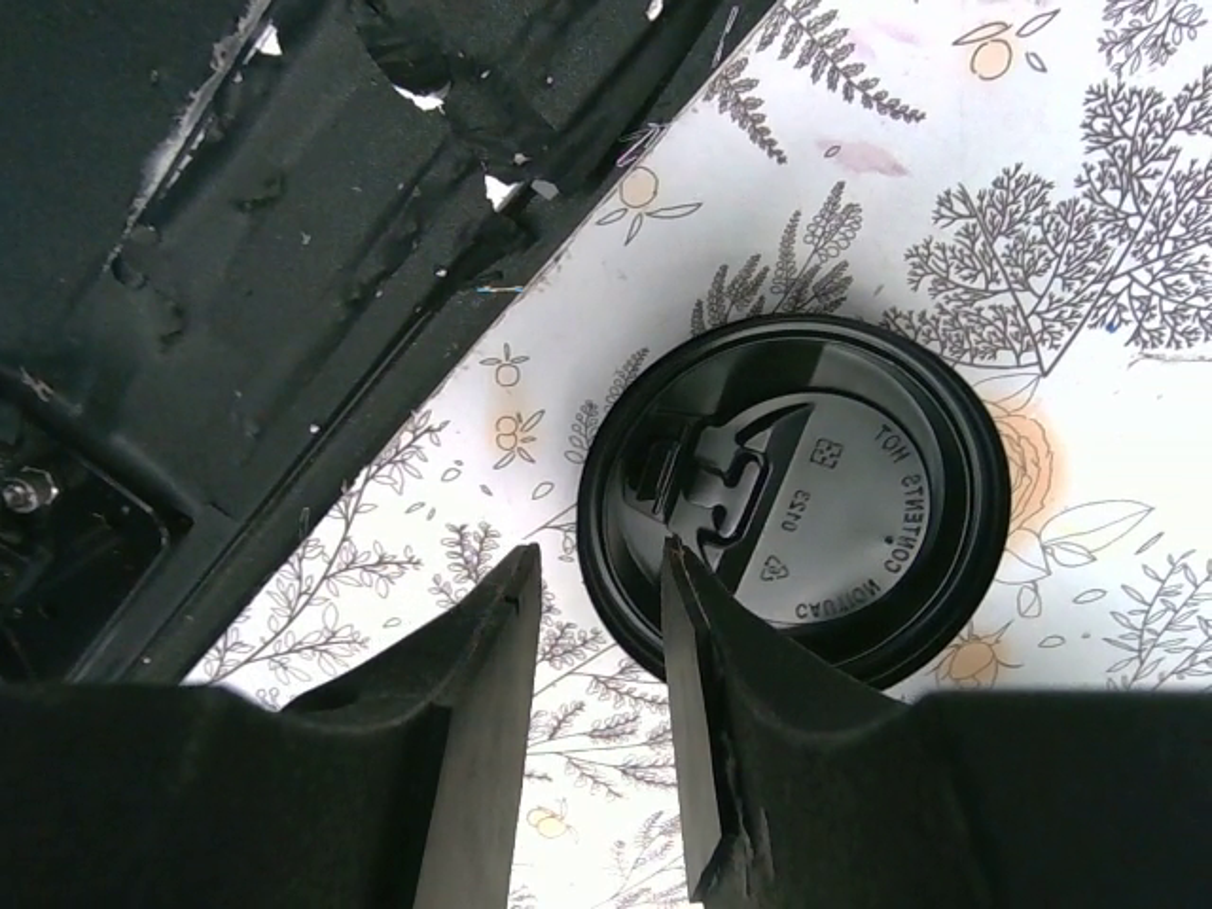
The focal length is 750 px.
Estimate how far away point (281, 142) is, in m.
0.163
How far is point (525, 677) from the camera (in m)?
0.118
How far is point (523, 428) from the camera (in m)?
0.183
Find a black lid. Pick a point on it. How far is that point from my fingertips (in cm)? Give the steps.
Where the fingertips would meet: pixel (599, 558), depth: about 14.9 cm
Black lid: pixel (822, 459), depth: about 16.9 cm
Forward = object depth - fingertip depth = 16.9 - 14.9 = 2.0 cm
Right of the fingertips: about 5.1 cm
Down from the fingertips: about -2.0 cm
Straight-line distance = sqrt(forward^2 + right^2 + down^2) = sqrt(2.0^2 + 5.1^2 + (-2.0)^2) = 5.8 cm
